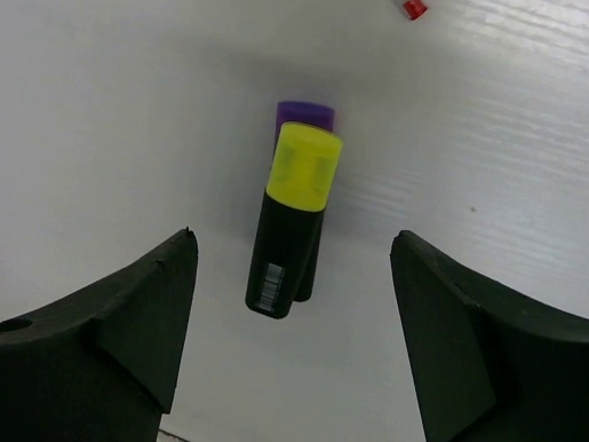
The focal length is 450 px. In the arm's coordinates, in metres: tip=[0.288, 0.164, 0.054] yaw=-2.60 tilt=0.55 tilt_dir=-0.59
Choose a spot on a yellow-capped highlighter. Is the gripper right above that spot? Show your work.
Yellow-capped highlighter: at (295, 202)
Where the gripper would land: (320, 188)
Gap right in the image: about -0.010 m
Gap up in the image: about -0.007 m
Image right, in the arm's axes = (cos(yaw), sin(yaw)) = (cos(-2.60), sin(-2.60)) = (-0.857, -0.516)
Image up, in the arm's axes = (-sin(yaw), cos(yaw)) = (0.516, -0.857)
Move = gap right * image right + gap up * image up = -0.010 * (-0.857, -0.516) + (-0.007) * (0.516, -0.857) = (0.005, 0.011) m
New position = tip + move = (0.288, 0.164) + (0.005, 0.011) = (0.293, 0.175) m
Length of the move = sqrt(0.005^2 + 0.011^2) = 0.012 m
Lined up (within 0.02 m)? 0.012 < 0.02, so yes
